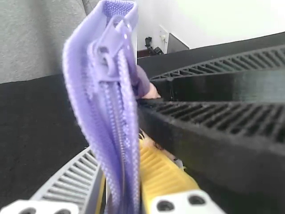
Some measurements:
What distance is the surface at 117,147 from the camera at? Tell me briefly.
From the viewpoint of this photo, the surface at 117,147 is 8.6 centimetres away.
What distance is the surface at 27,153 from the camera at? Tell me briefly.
From the viewpoint of this photo, the surface at 27,153 is 31.5 centimetres away.
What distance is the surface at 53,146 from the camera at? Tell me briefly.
From the viewpoint of this photo, the surface at 53,146 is 32.3 centimetres away.
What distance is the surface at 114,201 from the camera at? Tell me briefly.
From the viewpoint of this photo, the surface at 114,201 is 9.0 centimetres away.
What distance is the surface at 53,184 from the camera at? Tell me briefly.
From the viewpoint of this photo, the surface at 53,184 is 8.5 centimetres away.
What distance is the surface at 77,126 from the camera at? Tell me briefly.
From the viewpoint of this photo, the surface at 77,126 is 35.4 centimetres away.
